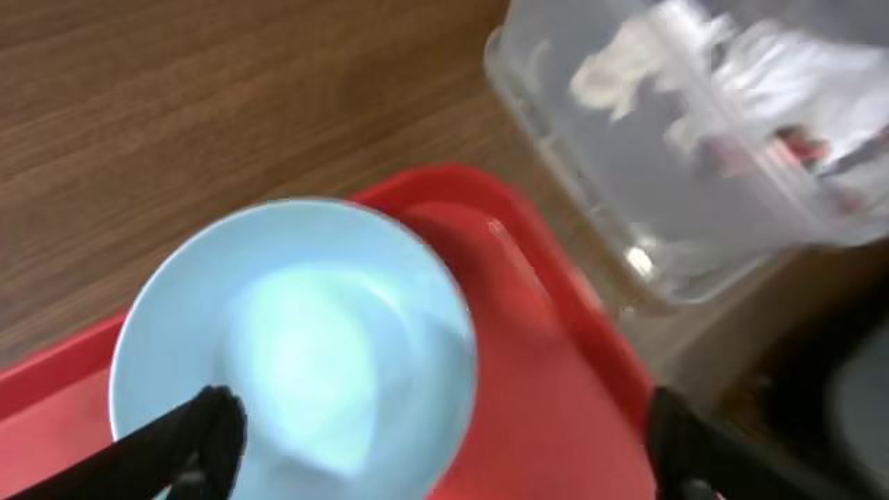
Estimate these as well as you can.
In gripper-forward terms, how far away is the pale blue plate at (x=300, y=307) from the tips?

9.7cm

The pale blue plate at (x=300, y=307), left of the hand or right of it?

left

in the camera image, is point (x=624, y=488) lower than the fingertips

yes

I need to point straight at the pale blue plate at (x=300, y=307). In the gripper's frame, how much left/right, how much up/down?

6.3cm left / 3.8cm down

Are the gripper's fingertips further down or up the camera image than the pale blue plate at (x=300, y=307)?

down

